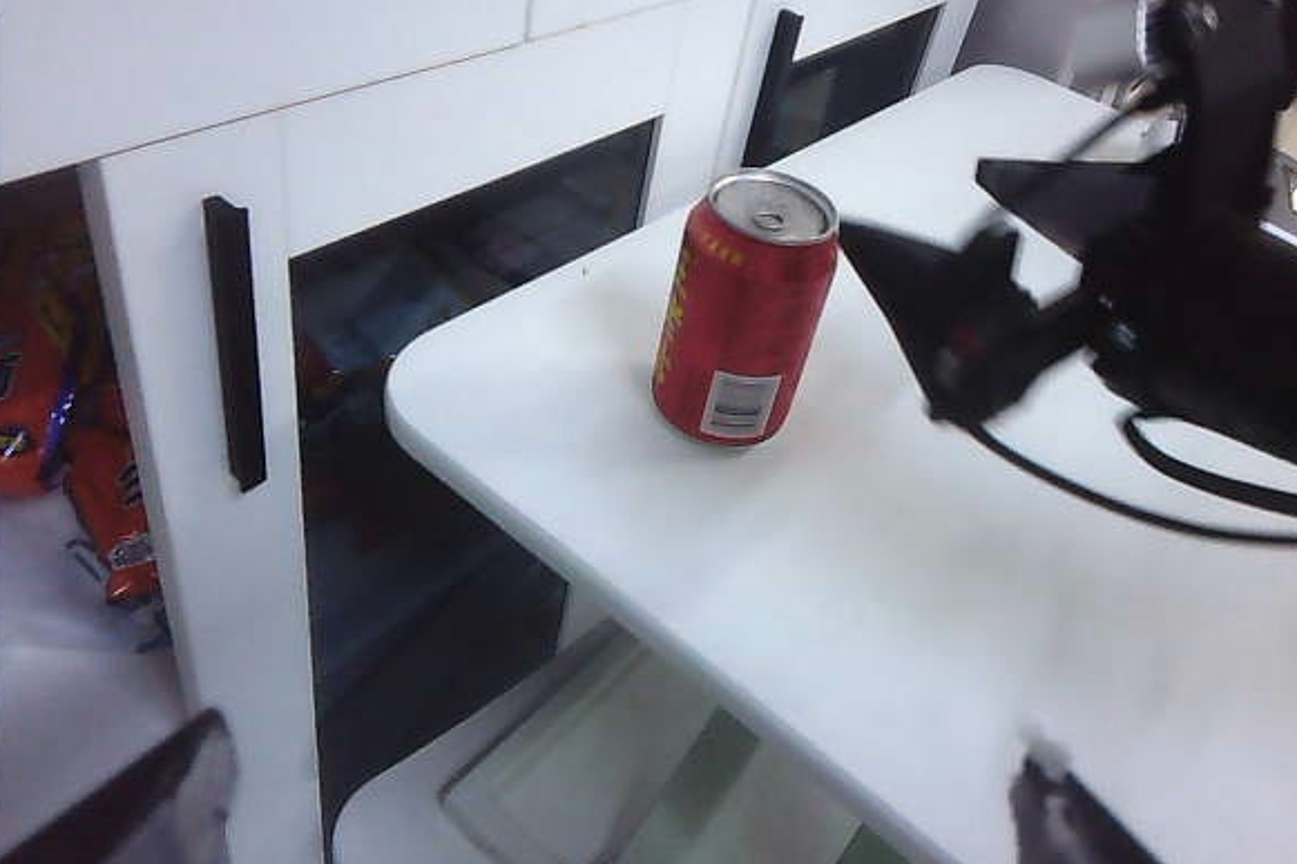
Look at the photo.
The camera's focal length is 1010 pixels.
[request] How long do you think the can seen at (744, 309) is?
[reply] About 12.1 cm
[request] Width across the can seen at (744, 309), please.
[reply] About 6.3 cm
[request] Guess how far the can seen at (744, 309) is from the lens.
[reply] About 40.1 cm
